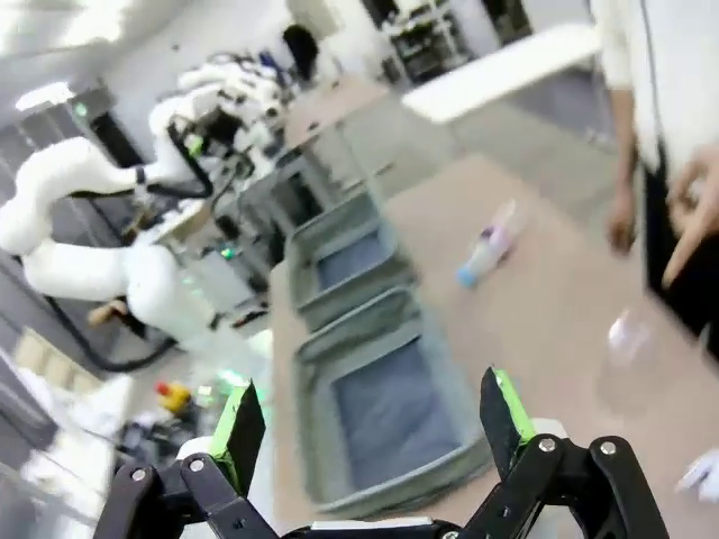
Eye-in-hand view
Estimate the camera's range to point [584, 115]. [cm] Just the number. 244.3
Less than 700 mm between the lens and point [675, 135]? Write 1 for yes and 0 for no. 1
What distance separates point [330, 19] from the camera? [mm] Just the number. 4569
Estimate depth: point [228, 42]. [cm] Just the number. 446.7
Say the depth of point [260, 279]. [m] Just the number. 2.951
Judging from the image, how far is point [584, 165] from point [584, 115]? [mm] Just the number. 669
